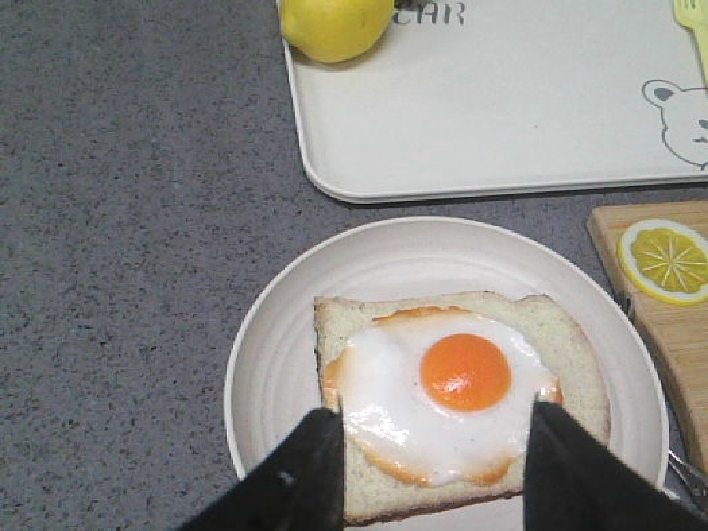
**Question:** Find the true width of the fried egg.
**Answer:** Approximately 90 millimetres

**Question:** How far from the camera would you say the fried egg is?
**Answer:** Approximately 297 millimetres

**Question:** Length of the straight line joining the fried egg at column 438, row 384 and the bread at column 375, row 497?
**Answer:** Approximately 56 millimetres

